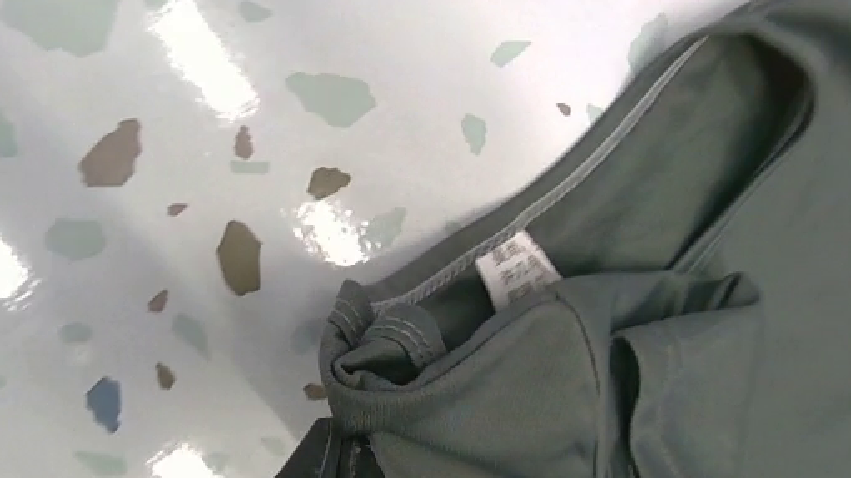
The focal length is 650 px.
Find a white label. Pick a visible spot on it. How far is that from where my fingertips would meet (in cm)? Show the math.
Where the fingertips would meet: pixel (342, 437), depth ≈ 14.8 cm
White label: pixel (513, 270), depth ≈ 19.7 cm
Ahead = object depth - fingertip depth = 19.7 - 14.8 = 4.9 cm
Right of the fingertips ≈ 4.9 cm
Down from the fingertips ≈ -4.2 cm
Straight-line distance = √(ahead² + right² + down²) = √(4.9² + 4.9² + (-4.2)²) = 8.1 cm
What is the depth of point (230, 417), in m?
0.193
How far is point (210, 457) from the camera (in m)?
0.194
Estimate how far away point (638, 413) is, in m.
0.208
